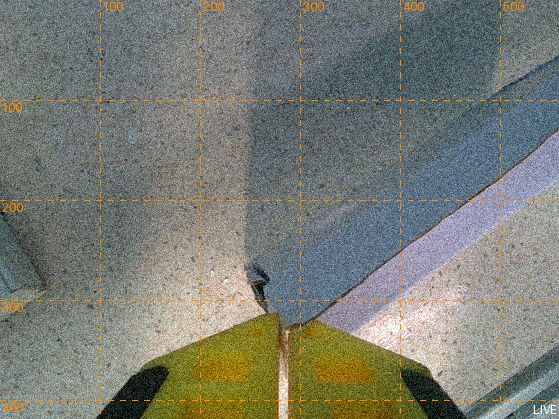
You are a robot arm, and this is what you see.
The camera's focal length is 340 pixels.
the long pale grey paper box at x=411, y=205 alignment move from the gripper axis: 0.037 metres right; 0.028 metres up
